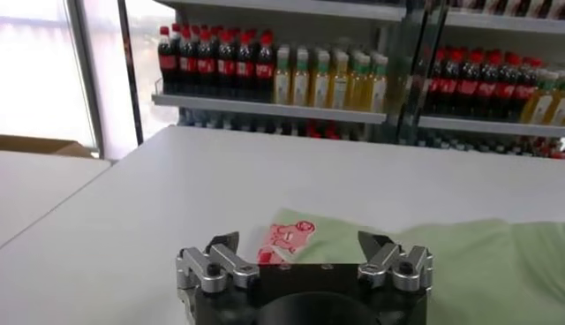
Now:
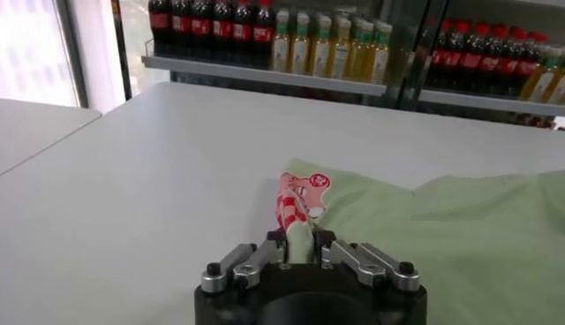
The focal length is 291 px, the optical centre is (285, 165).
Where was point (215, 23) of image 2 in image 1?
[220, 62]
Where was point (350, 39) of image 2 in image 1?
[349, 71]
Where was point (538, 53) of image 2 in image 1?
[534, 77]
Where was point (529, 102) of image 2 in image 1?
[530, 124]
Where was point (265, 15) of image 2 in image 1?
[266, 53]
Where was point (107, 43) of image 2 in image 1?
[120, 81]
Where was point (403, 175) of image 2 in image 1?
[392, 216]
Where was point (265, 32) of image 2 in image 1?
[266, 68]
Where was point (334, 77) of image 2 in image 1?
[334, 107]
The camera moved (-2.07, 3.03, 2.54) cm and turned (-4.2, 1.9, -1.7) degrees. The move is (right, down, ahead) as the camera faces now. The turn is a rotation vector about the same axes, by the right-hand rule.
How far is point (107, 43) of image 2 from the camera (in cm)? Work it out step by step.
Match in image 1: (120, 81)
Lens distortion: small
Corrected for the turn = (120, 81) rotated by (4.2, -1.9, 1.7) degrees = (106, 50)
Disparity in y = 50 - 43 = 7 px, too small to triangulate
Estimated depth ~ 165.9 cm
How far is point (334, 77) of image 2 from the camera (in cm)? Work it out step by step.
Match in image 1: (334, 107)
Lens distortion: small
Corrected for the turn = (334, 107) rotated by (4.2, -1.9, 1.7) degrees = (327, 86)
Disparity in y = 86 - 77 = 9 px, too small to triangulate
Estimated depth ~ 107.6 cm
